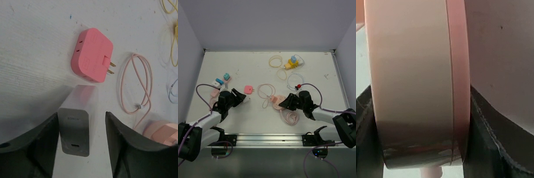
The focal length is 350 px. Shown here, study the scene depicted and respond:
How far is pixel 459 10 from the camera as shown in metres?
0.094

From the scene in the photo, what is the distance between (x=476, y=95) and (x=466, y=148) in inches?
0.81

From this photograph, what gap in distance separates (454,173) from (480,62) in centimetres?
7.5

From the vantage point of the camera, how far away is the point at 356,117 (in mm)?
102

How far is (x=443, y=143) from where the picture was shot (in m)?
0.108

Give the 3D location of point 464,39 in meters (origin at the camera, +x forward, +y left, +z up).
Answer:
(0.095, -0.005, 0.014)

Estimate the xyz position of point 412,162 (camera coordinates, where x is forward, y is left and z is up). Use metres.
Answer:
(0.116, 0.011, -0.024)

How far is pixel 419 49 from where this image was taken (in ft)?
0.307

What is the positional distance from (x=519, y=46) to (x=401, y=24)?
7.6 cm

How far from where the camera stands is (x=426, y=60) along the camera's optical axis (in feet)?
0.310

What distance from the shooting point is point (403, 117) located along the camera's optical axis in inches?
3.95

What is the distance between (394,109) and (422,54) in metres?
0.018

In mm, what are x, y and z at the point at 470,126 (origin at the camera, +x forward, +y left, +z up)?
(112, -8, -12)

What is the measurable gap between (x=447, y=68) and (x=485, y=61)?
0.077m

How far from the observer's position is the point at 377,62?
3.67 inches

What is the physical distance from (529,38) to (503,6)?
0.061 ft

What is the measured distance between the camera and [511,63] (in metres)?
0.159

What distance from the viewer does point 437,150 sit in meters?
0.111
